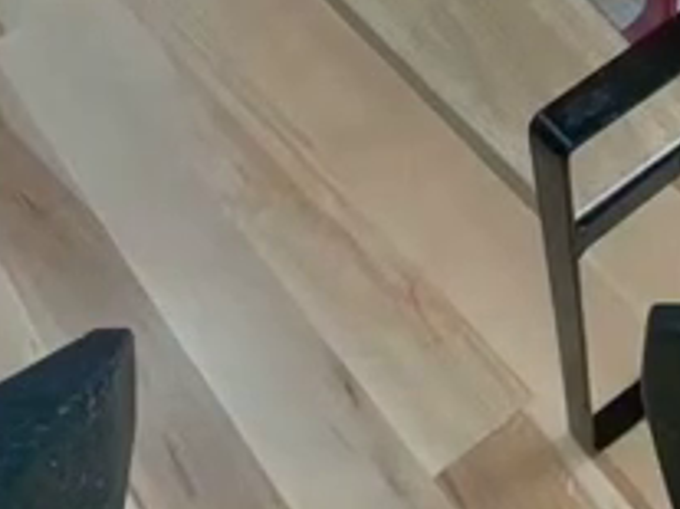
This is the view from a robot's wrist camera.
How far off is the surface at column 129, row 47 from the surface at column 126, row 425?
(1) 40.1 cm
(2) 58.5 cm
(1) 40.1 cm
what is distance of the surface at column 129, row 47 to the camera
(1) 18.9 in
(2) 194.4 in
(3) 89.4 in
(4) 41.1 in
(1) 18.9 in
